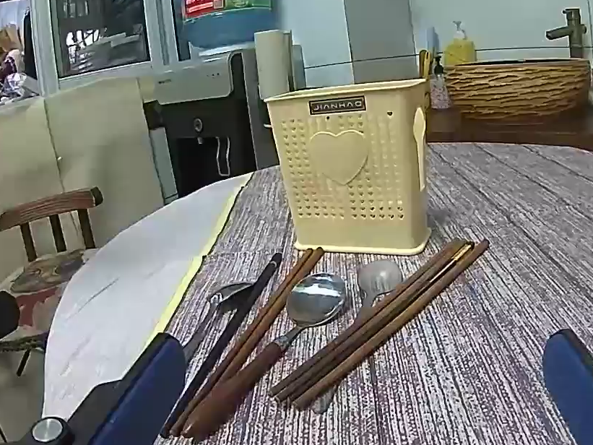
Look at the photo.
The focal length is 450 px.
Q: In the real world, how wide is the cream perforated plastic utensil holder? Tell me briefly.
A: Approximately 13.5 centimetres.
Q: what is distance of the cream perforated plastic utensil holder to the camera
Answer in a sentence.
A: The cream perforated plastic utensil holder sits about 38.8 centimetres away.
Q: Compute the depth of the long brown wooden chopstick near (463, 260) in camera coordinates. Answer in a sentence.
A: The long brown wooden chopstick near (463, 260) sits about 37.5 centimetres away.
